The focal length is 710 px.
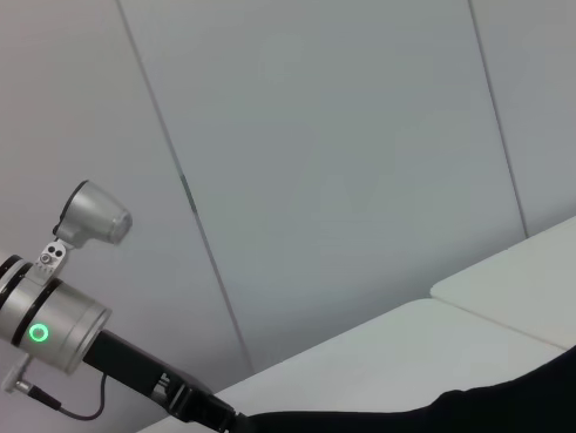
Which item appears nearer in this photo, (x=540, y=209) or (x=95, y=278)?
(x=95, y=278)

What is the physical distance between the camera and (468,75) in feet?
2.863

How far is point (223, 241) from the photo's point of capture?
821 millimetres

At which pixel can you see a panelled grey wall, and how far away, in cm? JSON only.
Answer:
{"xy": [320, 123], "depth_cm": 82.8}

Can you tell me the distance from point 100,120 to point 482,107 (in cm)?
46.3

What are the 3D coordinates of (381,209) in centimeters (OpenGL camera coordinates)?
(11.6, 0.9, -87.2)

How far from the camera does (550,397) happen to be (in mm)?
557

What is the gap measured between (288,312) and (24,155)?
0.342 metres

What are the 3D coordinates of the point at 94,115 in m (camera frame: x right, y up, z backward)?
(-0.201, 0.106, -0.755)

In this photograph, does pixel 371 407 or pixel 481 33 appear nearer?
pixel 371 407

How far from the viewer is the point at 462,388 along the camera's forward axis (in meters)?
0.618

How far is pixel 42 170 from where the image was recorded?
2.464 feet

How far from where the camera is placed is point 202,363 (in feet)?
2.757

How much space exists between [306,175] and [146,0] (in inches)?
10.23

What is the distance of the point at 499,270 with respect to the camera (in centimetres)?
84.2

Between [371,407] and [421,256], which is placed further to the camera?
[421,256]

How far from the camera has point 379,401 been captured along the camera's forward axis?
0.647 m

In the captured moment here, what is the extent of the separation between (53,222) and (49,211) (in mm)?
12
